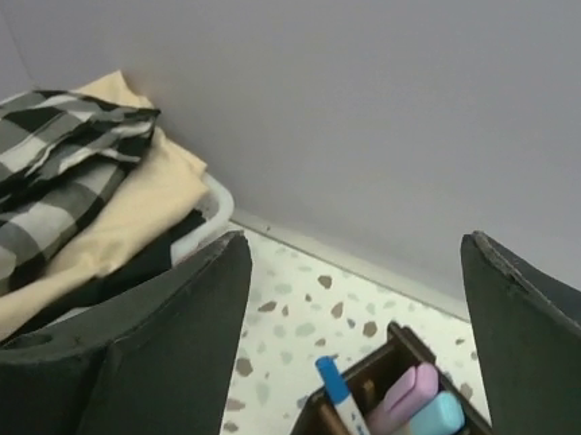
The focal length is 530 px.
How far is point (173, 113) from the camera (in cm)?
65.8
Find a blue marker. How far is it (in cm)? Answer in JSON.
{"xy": [334, 384], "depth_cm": 34.5}
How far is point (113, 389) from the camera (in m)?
0.071
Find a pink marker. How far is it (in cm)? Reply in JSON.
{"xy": [415, 388], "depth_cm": 33.7}
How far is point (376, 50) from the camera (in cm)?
45.7
